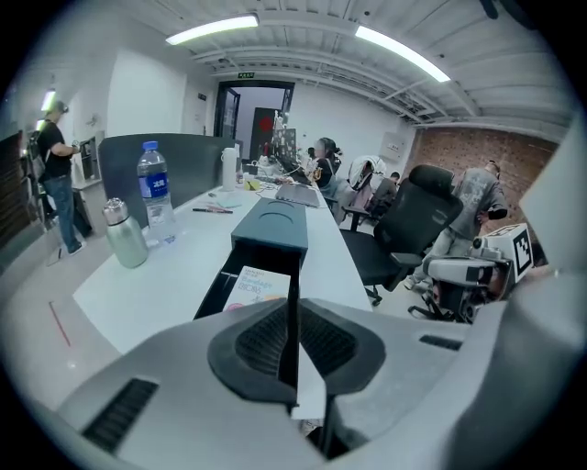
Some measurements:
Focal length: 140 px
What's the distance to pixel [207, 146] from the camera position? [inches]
Approximately 17.6 inches.
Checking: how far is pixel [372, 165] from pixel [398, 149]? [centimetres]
Approximately 281.1 centimetres.
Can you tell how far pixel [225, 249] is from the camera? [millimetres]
Around 309 millimetres.
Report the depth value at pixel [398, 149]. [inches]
It's roughly 107.1 inches from the lens.
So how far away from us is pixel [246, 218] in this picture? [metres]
Somewhere near 0.303 metres.
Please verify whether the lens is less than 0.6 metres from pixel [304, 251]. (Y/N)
Y
